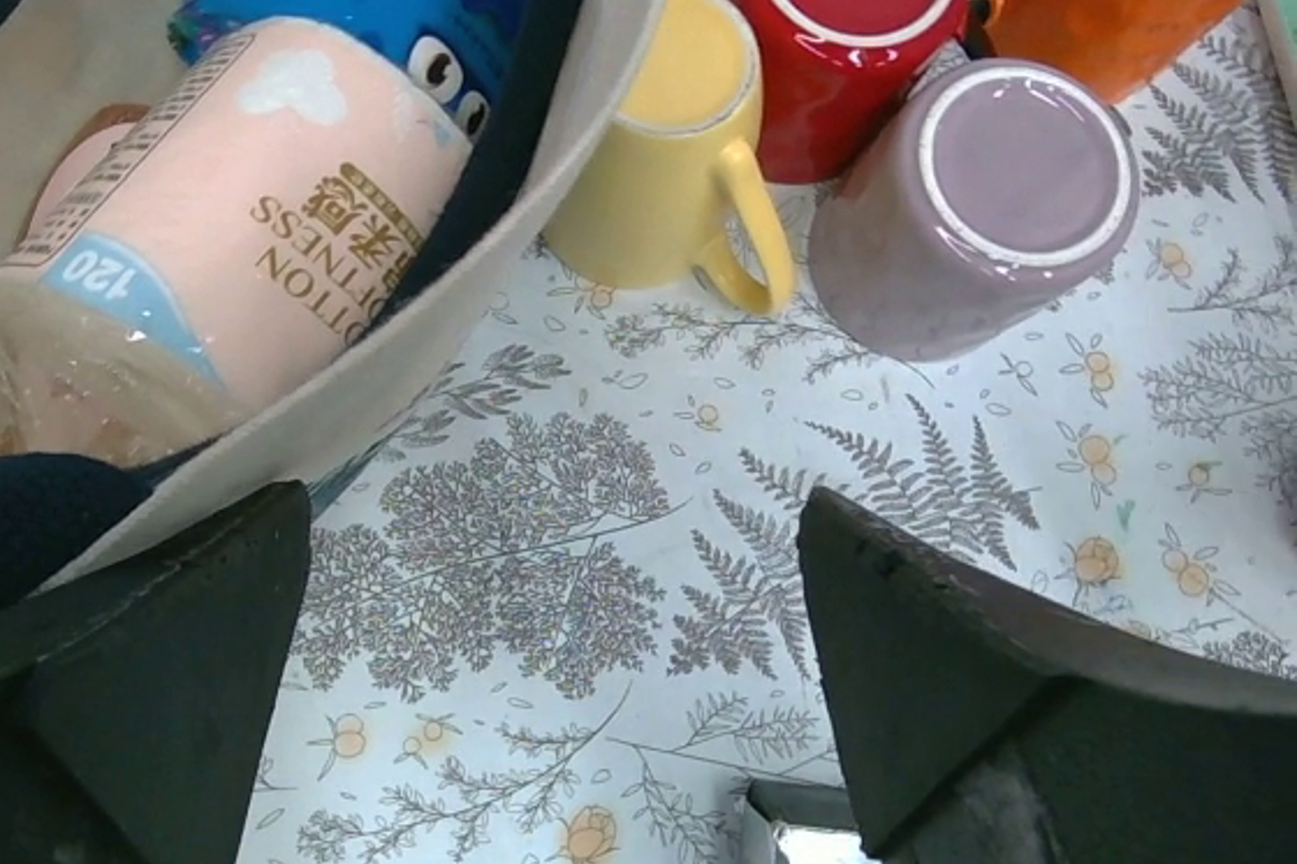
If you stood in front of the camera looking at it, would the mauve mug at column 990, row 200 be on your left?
yes
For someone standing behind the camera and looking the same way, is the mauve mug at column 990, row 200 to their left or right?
right
